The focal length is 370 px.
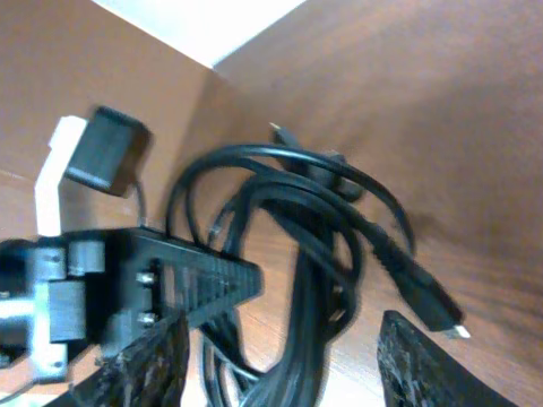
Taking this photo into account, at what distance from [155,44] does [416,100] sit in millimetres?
728

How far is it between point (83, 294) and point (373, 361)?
19.8 centimetres

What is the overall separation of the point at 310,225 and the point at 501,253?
0.405 ft

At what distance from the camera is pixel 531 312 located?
0.191 meters

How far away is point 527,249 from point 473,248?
3.1 centimetres

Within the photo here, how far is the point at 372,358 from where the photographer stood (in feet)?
0.861

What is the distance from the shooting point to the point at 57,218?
0.180m

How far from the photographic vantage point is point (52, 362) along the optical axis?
158 mm

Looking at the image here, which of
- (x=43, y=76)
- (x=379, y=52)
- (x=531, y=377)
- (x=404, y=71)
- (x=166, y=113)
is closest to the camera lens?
(x=531, y=377)

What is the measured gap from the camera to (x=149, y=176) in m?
0.863

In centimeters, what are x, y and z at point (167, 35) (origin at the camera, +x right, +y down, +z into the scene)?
(-23.4, -38.1, 83.6)

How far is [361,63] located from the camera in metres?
0.402

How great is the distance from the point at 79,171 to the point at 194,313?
94mm

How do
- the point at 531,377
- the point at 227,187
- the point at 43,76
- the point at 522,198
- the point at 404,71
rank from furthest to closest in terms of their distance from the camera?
the point at 43,76 > the point at 227,187 > the point at 404,71 > the point at 522,198 > the point at 531,377

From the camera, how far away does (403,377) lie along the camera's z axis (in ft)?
0.258

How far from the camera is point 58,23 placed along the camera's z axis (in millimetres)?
758

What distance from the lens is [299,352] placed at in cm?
14.7

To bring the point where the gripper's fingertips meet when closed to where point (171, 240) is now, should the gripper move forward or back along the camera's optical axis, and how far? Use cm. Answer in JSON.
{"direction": "forward", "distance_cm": 10.9}

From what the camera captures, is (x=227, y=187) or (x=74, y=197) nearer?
(x=74, y=197)

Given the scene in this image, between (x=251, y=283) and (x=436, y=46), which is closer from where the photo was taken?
(x=251, y=283)

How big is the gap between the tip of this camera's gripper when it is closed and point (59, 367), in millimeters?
119

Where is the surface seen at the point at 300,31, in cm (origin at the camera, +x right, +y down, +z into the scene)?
(4.5, -26.7, 56.4)

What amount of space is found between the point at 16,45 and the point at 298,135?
24.81 inches

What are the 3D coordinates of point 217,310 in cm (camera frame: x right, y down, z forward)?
(-2.9, 5.9, 20.4)

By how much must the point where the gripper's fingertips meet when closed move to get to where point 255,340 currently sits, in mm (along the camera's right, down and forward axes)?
(-20, 109, 291)

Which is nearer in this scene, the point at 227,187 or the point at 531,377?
the point at 531,377

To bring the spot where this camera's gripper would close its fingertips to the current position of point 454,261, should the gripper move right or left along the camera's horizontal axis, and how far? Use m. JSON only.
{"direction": "right", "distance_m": 0.117}
